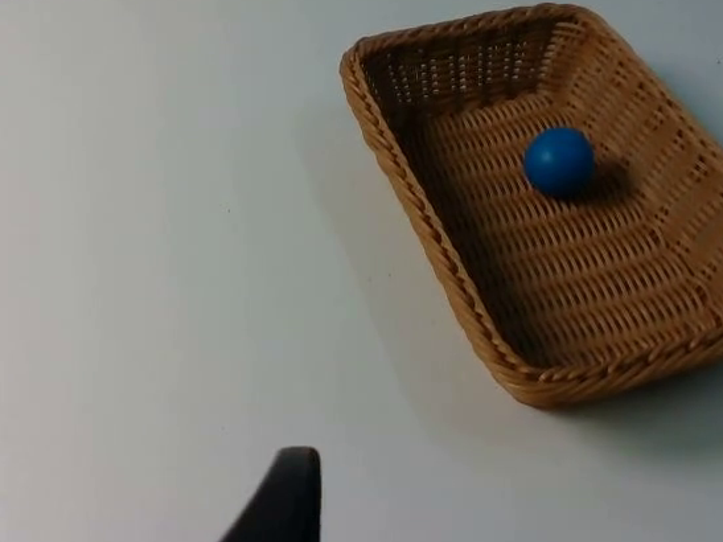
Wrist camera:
How far are the basket located at (431, 213) and the ball located at (558, 160) from each other?
Answer: about 11.0 centimetres
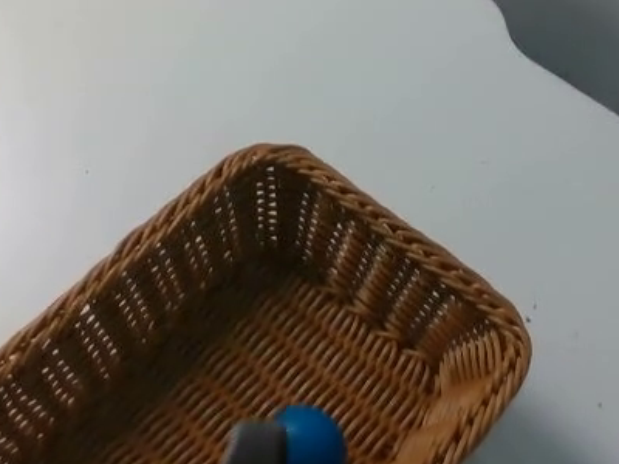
How far are the ball located at (308, 450) and the basket located at (373, 208) from each other?
Answer: about 13.5 centimetres
